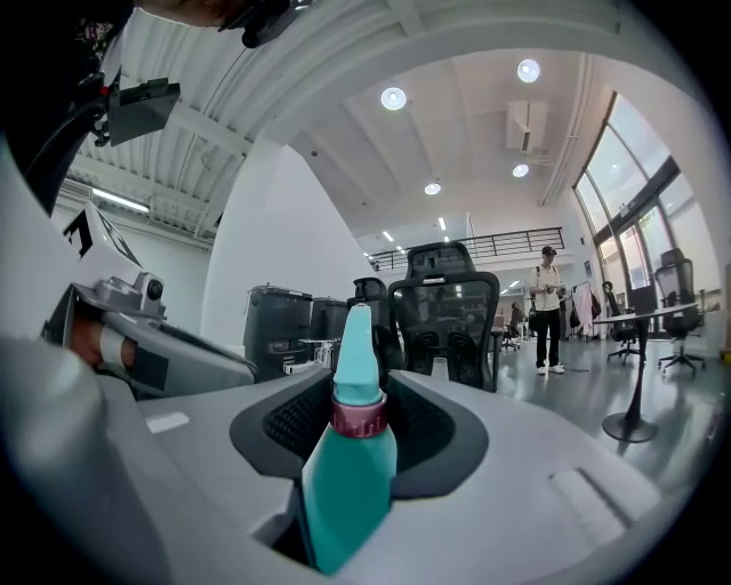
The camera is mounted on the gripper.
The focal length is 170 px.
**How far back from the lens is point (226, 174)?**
Around 1.60 m.

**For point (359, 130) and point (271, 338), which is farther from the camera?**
Point (359, 130).

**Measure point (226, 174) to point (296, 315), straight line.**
Around 2.04 m.

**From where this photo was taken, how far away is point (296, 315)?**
Around 1.53 m.

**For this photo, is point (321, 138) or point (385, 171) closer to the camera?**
Point (321, 138).

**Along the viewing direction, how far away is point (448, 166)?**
Around 4.11 m.

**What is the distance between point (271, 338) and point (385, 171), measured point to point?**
Around 5.41 m.

